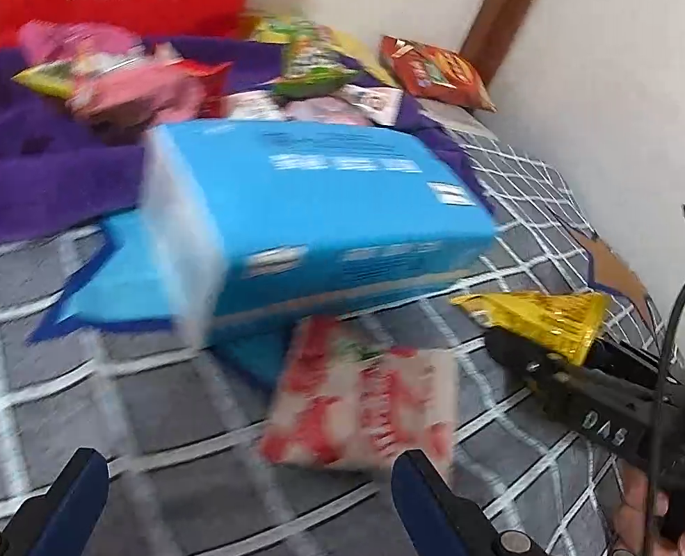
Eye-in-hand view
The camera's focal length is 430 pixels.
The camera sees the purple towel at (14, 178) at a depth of 0.14m.
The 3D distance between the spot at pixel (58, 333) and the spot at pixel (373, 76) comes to 0.37m.
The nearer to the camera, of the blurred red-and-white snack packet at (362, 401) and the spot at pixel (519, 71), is the blurred red-and-white snack packet at (362, 401).
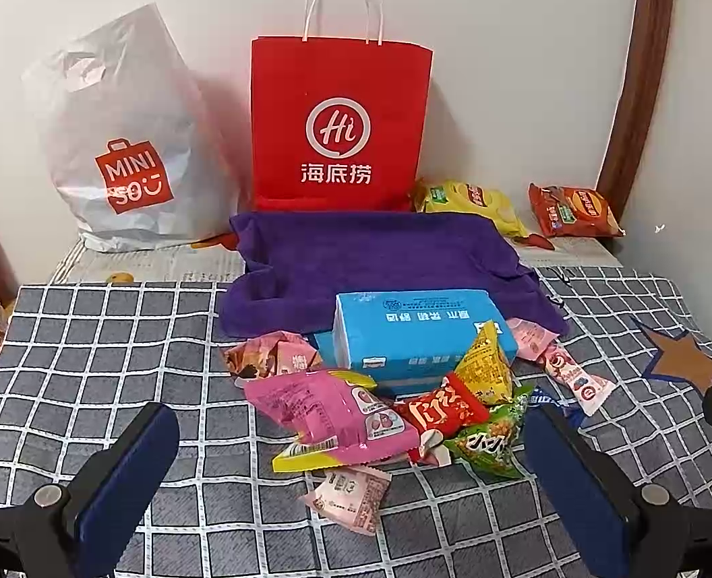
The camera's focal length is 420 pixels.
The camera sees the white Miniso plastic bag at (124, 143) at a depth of 0.42m.
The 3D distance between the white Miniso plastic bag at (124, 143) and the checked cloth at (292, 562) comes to 0.47m.
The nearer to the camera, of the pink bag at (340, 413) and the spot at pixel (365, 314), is the pink bag at (340, 413).
